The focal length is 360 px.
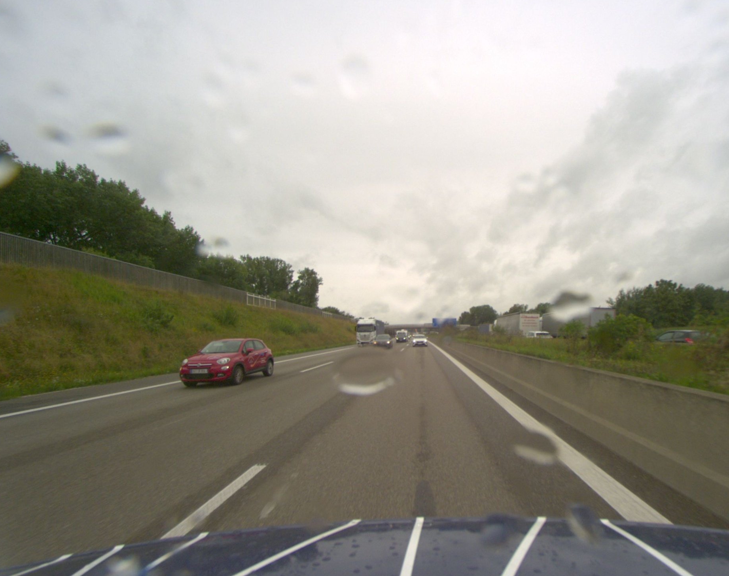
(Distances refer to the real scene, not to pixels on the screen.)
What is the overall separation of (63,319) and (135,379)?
7.71 meters

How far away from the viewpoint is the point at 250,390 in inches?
470

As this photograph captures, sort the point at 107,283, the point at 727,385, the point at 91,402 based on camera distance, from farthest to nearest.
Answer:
the point at 107,283, the point at 91,402, the point at 727,385

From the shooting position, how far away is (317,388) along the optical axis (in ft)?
38.4

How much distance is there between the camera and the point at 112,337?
2317cm

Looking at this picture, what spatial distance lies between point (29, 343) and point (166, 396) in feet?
36.2

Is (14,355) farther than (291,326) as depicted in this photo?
No

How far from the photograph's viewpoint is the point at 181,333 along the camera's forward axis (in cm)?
3000

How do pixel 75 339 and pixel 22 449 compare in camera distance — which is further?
pixel 75 339

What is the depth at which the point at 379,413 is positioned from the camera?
743 cm

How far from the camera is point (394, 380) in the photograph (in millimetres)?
12331

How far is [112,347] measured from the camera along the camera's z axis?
22.4 metres

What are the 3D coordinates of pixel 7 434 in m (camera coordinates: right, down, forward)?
(-6.74, 2.90, 7.80)

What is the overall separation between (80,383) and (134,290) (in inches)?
732

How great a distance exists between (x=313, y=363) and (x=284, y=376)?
21.0 ft

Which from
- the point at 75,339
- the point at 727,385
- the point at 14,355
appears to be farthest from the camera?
the point at 75,339

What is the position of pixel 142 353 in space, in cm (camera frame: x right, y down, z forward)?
(-1263, 399, 2305)

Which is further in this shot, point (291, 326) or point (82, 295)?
point (291, 326)

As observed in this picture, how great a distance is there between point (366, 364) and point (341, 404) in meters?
10.9

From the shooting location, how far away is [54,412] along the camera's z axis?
1001 cm

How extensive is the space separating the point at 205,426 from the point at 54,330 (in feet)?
61.6

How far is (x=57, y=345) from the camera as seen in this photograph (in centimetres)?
1956

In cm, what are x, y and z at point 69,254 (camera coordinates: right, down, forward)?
(-2063, -200, 3023)
